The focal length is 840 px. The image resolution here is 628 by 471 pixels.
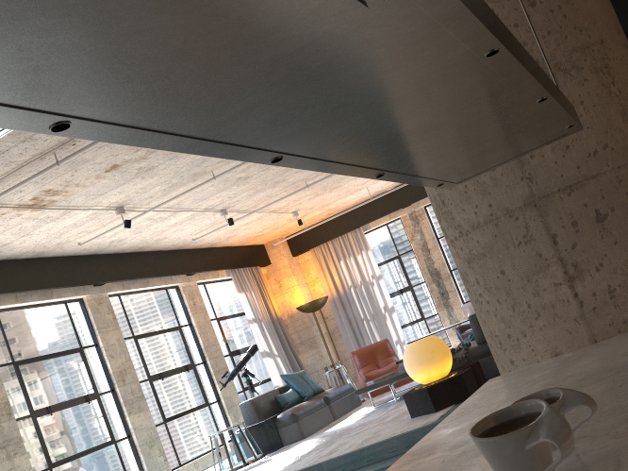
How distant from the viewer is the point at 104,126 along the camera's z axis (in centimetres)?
120

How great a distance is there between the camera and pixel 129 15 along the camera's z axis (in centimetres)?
90

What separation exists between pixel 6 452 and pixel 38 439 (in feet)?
1.86

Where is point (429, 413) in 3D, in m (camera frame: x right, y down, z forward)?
(1.05, 1.62, 7.51)

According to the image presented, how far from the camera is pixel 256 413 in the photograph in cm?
1061

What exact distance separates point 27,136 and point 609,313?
484 centimetres

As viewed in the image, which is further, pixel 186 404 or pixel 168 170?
pixel 186 404

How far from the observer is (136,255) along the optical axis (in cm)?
1206

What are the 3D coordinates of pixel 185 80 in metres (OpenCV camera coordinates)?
(-0.17, -0.20, 1.13)

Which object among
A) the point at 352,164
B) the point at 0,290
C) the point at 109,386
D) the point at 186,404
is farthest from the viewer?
the point at 186,404

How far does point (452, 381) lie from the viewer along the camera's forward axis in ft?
24.6

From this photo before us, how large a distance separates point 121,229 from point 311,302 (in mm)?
4870

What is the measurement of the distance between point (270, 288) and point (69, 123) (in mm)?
14602

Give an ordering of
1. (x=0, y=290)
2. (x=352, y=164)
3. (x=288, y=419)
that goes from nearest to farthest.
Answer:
(x=352, y=164) < (x=0, y=290) < (x=288, y=419)

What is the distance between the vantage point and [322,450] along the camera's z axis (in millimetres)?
8056

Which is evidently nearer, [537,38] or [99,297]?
[537,38]

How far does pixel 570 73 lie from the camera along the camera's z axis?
10.7 feet

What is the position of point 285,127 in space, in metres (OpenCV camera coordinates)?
(-0.05, -0.20, 1.55)

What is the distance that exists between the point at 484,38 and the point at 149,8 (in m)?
0.73

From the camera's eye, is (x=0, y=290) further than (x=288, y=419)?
No

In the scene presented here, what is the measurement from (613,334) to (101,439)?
27.6 feet

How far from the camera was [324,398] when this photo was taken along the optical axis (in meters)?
11.1

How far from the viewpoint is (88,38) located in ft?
3.00
